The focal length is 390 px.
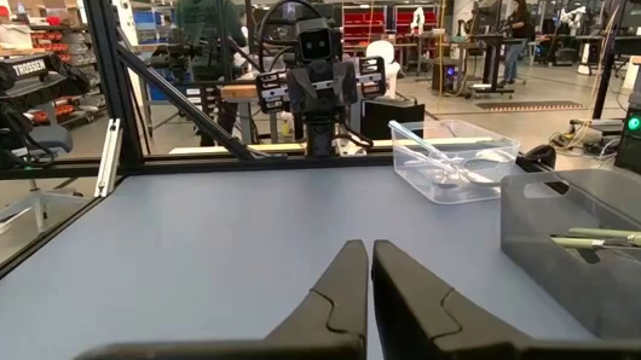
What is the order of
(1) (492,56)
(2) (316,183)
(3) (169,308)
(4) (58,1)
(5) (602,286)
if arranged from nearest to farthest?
(5) (602,286), (3) (169,308), (2) (316,183), (4) (58,1), (1) (492,56)

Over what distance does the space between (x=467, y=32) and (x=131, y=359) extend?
5626 mm

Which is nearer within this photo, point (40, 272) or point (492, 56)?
point (40, 272)

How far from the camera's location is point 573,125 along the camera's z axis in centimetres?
359.5

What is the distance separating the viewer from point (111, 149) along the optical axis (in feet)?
2.306

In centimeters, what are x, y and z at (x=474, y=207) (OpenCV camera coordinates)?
(22.1, 3.9, 55.6)

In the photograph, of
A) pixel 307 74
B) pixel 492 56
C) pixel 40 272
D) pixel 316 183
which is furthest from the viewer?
pixel 492 56

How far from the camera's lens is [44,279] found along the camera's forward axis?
42.4cm

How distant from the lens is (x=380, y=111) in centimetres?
270.1

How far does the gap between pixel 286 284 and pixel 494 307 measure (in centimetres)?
19.9

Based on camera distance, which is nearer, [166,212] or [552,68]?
[166,212]

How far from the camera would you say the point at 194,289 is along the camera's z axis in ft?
1.294

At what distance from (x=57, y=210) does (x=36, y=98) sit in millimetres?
279

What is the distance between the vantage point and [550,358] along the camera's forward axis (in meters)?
0.034

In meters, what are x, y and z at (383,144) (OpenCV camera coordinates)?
(0.132, -0.073, 0.813)

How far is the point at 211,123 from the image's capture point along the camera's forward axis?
724 mm

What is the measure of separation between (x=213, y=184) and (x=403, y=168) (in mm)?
331

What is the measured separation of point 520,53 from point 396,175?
204.29 inches

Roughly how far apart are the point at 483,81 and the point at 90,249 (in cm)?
546.7

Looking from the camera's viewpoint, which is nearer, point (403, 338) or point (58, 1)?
point (403, 338)

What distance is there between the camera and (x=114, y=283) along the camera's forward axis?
0.410 m

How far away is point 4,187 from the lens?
2.443ft

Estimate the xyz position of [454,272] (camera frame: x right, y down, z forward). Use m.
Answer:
(0.140, 0.097, 0.405)
